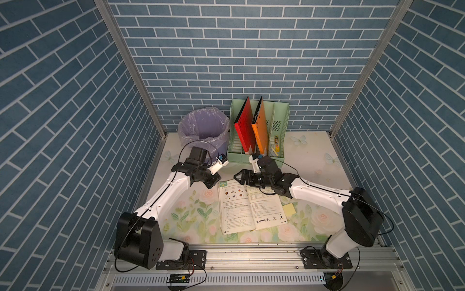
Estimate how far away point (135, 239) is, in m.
0.44
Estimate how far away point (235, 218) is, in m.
0.85
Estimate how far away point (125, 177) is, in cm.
86.4
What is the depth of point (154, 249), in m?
0.43
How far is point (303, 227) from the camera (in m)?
0.84
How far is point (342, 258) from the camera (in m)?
0.75
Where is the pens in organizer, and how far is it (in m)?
(276, 138), 1.190 m
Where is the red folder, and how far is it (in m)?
(244, 125), 0.873 m
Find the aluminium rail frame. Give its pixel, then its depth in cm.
(248, 266), 74.0 cm
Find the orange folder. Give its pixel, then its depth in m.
(259, 125), 0.890 m
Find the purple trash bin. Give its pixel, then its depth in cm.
(208, 127), 101.3 cm
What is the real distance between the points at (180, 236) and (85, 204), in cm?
38.9
